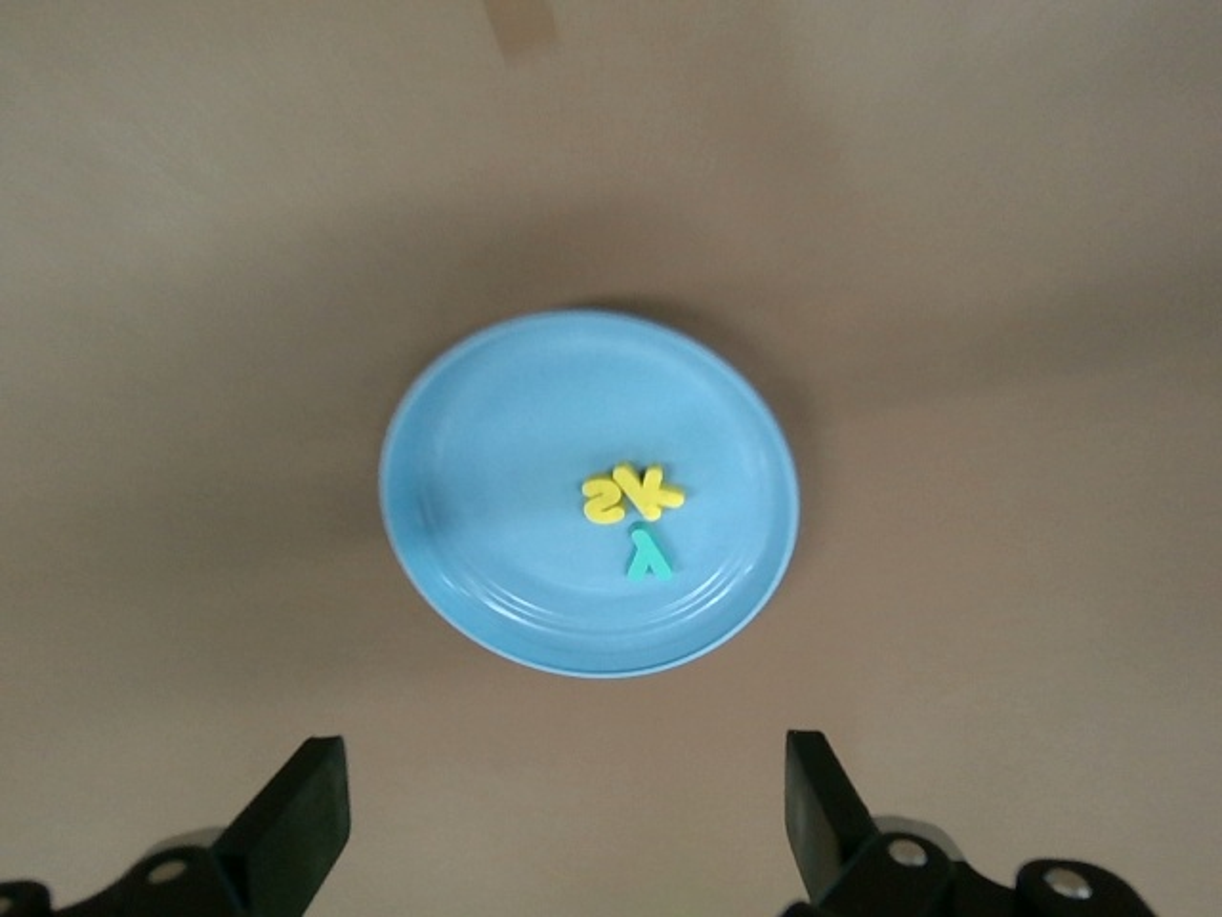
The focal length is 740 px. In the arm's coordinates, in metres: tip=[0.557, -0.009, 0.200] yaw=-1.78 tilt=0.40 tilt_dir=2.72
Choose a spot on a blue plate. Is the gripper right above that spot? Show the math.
Blue plate: pixel (480, 459)
Where the gripper would land: (631, 396)
Gap right in the image ≈ -0.075 m
Gap up in the image ≈ -0.034 m
Image right, in the arm's axes = (cos(yaw), sin(yaw)) = (cos(-1.78), sin(-1.78)) = (-0.208, -0.978)
Image up, in the arm's axes = (-sin(yaw), cos(yaw)) = (0.978, -0.208)
Move = gap right × image right + gap up × image up = -0.075 × (-0.208, -0.978) + (-0.034) × (0.978, -0.208) = (-0.018, 0.080) m
New position = tip + move = (0.557, -0.009) + (-0.018, 0.080) = (0.539, 0.071) m
Distance to move = √((-0.018)² + 0.080²) = 0.082 m
Lined up (within 0.02 m)? 0.082 ≥ 0.02, so no
